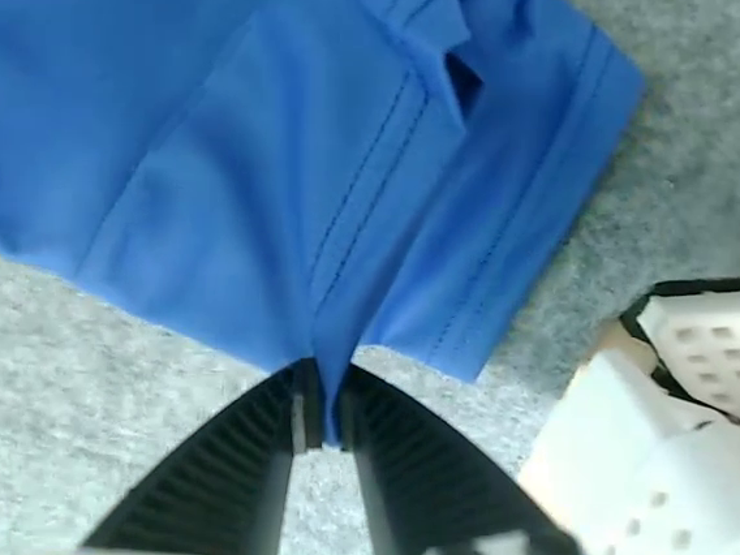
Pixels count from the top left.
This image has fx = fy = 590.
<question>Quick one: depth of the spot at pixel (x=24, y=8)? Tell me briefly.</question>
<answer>The camera is 15.5 centimetres from the spot at pixel (x=24, y=8).</answer>
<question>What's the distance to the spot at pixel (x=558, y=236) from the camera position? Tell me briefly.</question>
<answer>The depth is 17.1 centimetres.</answer>
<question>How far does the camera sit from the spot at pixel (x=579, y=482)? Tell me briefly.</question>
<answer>It's 14.5 centimetres away.</answer>
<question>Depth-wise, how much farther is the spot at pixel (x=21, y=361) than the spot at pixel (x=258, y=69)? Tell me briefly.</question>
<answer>Looks like 4.9 centimetres.</answer>
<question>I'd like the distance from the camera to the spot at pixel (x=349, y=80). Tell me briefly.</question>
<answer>I'd estimate 15.3 centimetres.</answer>
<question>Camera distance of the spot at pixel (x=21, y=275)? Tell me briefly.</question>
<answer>I'd estimate 19.6 centimetres.</answer>
